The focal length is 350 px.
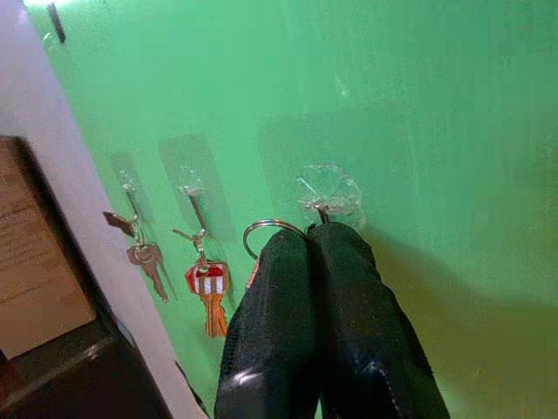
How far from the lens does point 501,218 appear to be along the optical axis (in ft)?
0.243

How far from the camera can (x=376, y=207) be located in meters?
0.097

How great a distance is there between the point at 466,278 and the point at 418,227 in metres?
0.017

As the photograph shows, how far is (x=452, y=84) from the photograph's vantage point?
0.070 m

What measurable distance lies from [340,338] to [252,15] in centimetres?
8.8

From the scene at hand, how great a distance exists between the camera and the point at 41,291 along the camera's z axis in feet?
2.740

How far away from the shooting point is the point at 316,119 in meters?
0.100

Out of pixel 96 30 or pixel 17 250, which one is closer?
pixel 96 30

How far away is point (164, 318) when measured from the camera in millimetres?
376

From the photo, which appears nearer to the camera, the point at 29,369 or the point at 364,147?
the point at 364,147

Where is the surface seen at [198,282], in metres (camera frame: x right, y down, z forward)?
(-0.044, 0.042, 0.191)

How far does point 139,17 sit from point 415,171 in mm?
131

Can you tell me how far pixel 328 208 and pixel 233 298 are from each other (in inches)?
4.57

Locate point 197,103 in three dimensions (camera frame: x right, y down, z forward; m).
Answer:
(-0.033, -0.041, 0.142)

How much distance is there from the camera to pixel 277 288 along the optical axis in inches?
2.80

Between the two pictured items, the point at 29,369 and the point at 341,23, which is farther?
the point at 29,369

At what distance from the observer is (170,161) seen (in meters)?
0.187
